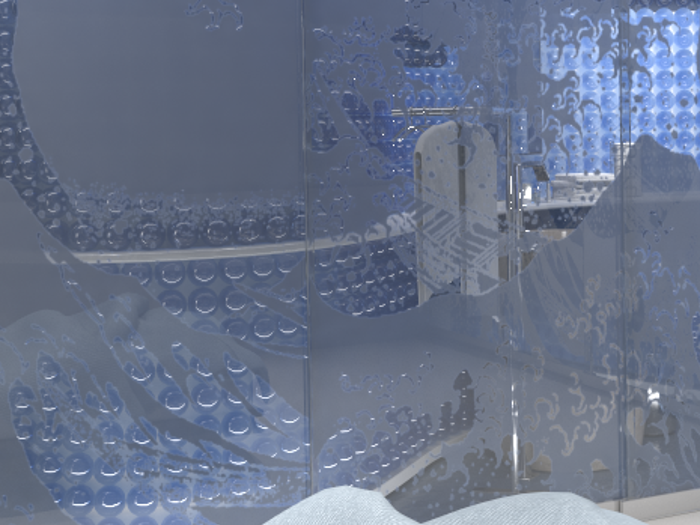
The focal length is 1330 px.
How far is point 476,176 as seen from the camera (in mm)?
3933

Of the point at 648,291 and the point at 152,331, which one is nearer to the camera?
the point at 152,331

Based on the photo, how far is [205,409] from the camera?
145 inches

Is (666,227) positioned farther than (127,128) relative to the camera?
Yes

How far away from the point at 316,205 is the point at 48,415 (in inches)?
35.5

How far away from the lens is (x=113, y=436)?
11.8ft

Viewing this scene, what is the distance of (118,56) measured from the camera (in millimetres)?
3497

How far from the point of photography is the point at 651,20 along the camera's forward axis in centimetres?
411

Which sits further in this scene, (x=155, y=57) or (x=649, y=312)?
(x=649, y=312)

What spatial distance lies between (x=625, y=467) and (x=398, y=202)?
1.16 m

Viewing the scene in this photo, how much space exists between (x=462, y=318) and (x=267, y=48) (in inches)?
38.8

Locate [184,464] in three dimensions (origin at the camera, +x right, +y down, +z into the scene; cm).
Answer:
(-44, 54, 367)

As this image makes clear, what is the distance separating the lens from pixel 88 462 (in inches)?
140

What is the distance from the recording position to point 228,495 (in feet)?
12.2

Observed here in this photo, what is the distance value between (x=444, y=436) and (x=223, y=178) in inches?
40.1

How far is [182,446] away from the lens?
12.0 ft

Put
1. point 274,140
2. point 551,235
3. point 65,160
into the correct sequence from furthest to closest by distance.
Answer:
point 551,235, point 274,140, point 65,160

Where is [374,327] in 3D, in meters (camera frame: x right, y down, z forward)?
(0.07, 0.18, 3.84)

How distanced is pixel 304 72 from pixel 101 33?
0.57m

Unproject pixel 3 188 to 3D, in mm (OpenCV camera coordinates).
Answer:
(-873, -188, 3414)

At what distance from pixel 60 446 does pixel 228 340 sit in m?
0.51

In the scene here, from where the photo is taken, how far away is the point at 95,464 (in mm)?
3576

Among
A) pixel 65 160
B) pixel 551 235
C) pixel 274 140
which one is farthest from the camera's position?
pixel 551 235
